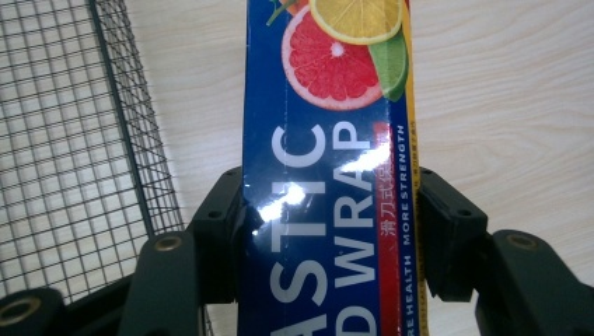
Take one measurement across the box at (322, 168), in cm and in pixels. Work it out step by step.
True size ≈ 4.8 cm
Endpoints: (244, 168), (418, 168)
Size in the image = 418 - 244 = 174 px
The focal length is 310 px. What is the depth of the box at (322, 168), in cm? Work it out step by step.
Depth = focal length · true size / size in the image = 310 · 4.8 / 174 = 8.6 cm
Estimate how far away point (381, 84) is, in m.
0.087
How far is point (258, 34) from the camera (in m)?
0.090
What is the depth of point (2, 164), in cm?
22.8
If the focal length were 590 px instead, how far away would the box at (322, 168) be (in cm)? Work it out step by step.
Depth = focal length · true size / size in the image = 590 · 4.8 / 174 = 16.3 cm
